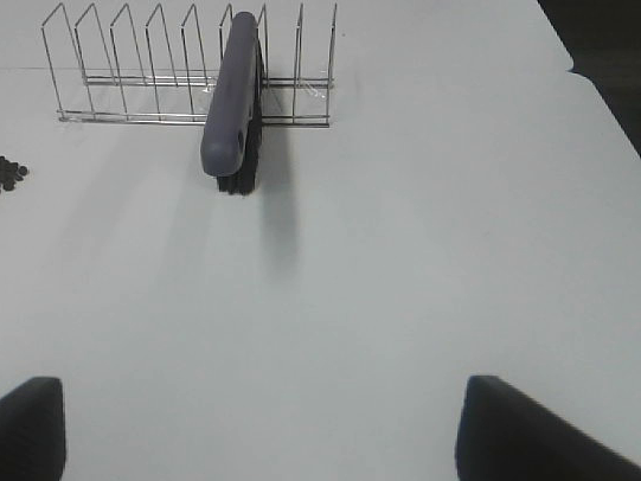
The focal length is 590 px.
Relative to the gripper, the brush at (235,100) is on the left.
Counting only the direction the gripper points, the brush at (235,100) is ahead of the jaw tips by 36 cm.
